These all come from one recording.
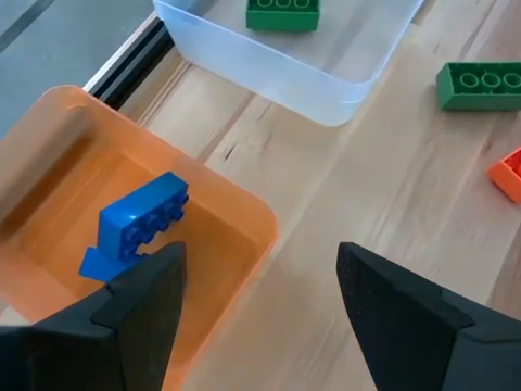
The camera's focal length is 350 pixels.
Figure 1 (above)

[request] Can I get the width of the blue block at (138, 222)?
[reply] 3.1 centimetres
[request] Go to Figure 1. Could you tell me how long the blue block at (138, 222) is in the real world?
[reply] 7.0 centimetres
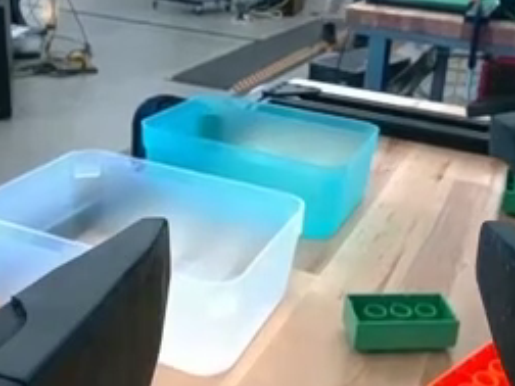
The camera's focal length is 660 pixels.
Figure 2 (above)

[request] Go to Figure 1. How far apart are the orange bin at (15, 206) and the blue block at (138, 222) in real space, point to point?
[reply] 12.2 centimetres
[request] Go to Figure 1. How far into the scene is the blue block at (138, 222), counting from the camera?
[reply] 21.4 centimetres
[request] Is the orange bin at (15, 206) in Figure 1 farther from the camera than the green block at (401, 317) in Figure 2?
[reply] no
